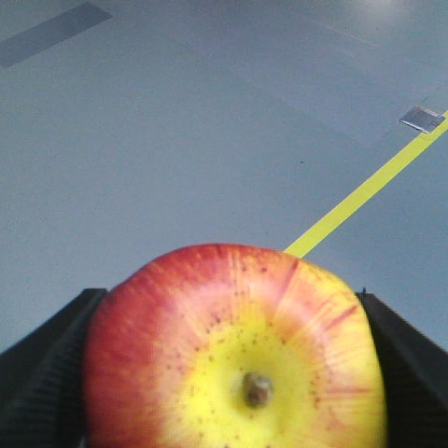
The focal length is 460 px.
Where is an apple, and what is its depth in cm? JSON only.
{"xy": [229, 345], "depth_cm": 9.4}
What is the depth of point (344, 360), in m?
0.097
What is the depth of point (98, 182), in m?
1.582
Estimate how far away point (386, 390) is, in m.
0.097
